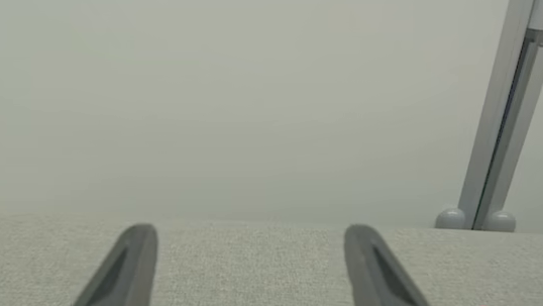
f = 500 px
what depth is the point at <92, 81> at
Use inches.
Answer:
26.1 in
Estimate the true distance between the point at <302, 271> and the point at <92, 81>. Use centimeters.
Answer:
45.1 cm
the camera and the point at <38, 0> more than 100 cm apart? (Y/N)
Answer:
N
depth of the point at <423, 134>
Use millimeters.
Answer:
667 mm
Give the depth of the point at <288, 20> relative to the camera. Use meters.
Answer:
0.622 m
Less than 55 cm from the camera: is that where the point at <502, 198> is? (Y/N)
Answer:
N
